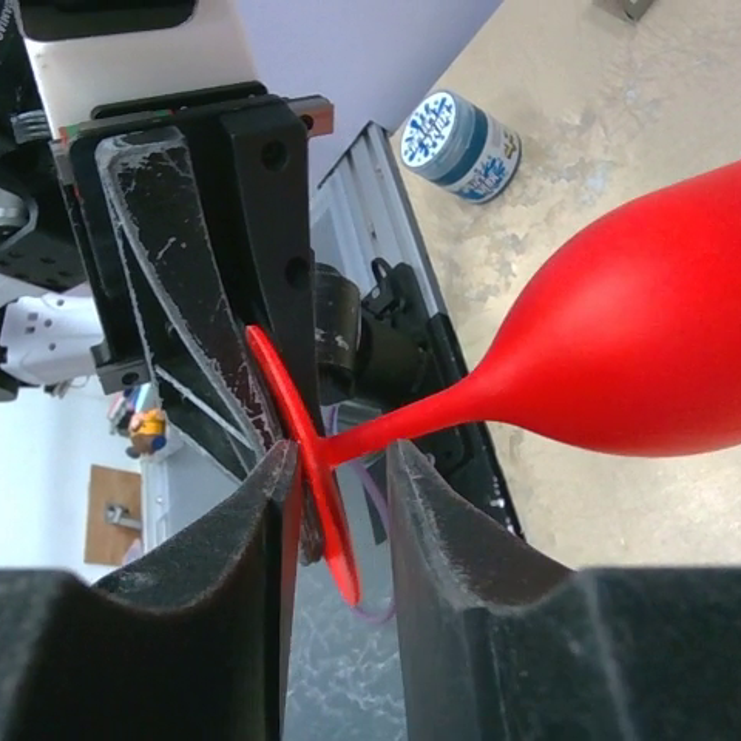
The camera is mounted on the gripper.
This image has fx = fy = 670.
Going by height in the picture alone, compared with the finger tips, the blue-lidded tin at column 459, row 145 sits higher.
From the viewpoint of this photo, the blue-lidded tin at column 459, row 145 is 49 cm away.
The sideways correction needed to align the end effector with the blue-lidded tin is 8 cm right.
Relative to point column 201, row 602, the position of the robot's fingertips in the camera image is higher.
